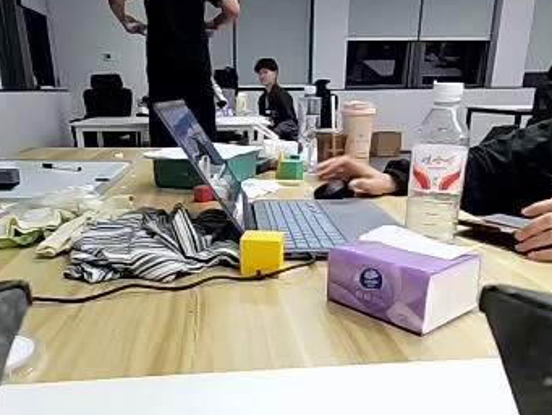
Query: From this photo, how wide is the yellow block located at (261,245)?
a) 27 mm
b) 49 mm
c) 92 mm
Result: b)
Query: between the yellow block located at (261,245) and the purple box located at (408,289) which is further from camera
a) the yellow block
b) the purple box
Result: a)
